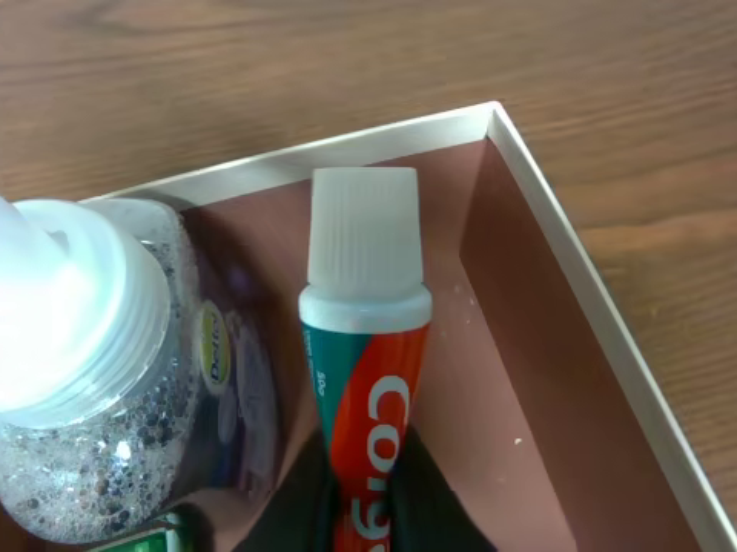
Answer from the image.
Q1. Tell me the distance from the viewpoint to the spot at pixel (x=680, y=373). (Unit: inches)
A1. 7.9 in.

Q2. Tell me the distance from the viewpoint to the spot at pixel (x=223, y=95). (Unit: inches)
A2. 10.9 in.

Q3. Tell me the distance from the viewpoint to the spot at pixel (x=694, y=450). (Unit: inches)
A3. 7.4 in.

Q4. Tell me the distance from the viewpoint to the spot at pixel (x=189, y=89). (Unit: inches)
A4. 11.1 in.

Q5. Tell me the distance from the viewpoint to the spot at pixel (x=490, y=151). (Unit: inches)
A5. 6.1 in.

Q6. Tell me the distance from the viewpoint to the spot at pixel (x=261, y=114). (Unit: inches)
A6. 10.7 in.

